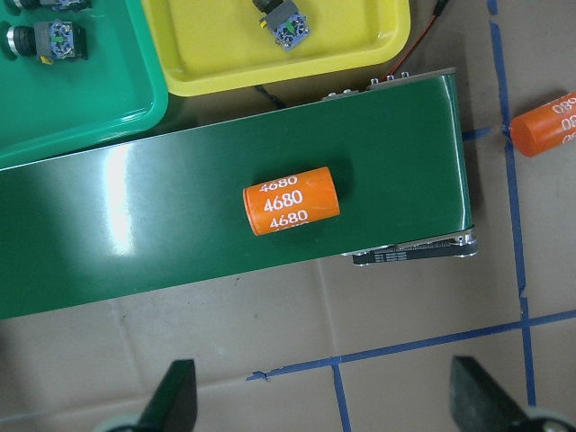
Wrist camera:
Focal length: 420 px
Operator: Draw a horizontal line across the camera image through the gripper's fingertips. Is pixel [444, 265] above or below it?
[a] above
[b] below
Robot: [a]
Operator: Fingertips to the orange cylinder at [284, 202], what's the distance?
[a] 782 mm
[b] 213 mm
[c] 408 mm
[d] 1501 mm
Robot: [b]
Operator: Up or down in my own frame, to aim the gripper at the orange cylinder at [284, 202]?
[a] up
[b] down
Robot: [a]
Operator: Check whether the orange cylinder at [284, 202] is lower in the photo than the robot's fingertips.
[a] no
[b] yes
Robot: [a]
